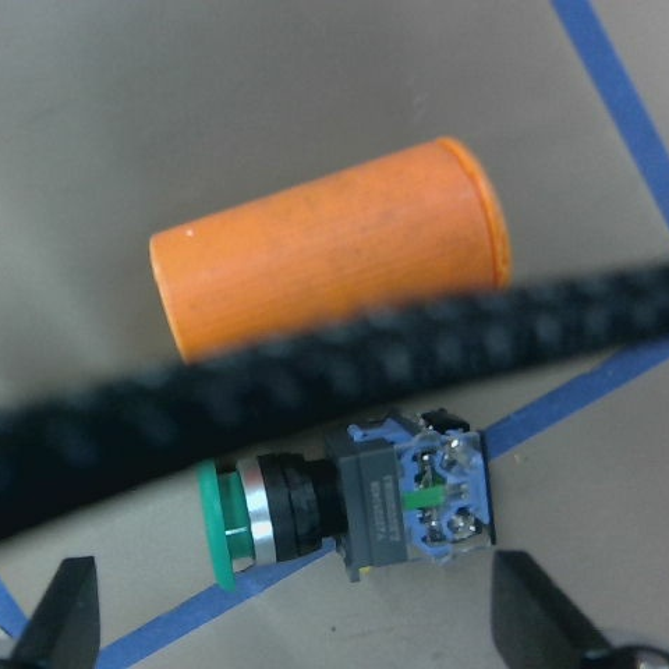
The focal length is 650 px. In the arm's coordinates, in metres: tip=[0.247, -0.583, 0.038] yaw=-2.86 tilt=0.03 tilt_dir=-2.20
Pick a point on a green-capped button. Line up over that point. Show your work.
Green-capped button: at (347, 509)
Spot straight below the gripper: (285, 551)
Error right in the picture ≈ 0.017 m
Error up in the picture ≈ 0.011 m
Picture right, in the arm's axes = (cos(yaw), sin(yaw)) = (cos(-2.86), sin(-2.86)) = (-0.961, -0.278)
Picture up, in the arm's axes = (-sin(yaw), cos(yaw)) = (0.278, -0.961)
Move = error right · picture right + error up · picture up = 0.017 · (-0.961, -0.278) + 0.011 · (0.278, -0.961) = (-0.013, -0.015) m
Target = tip + move = (0.247, -0.583) + (-0.013, -0.015) = (0.234, -0.598) m
Length of the move = √((-0.013)² + (-0.015)²) = 0.01985 m
Lined up to begin with (within 0.02 m)? 0.01985 < 0.02, so yes
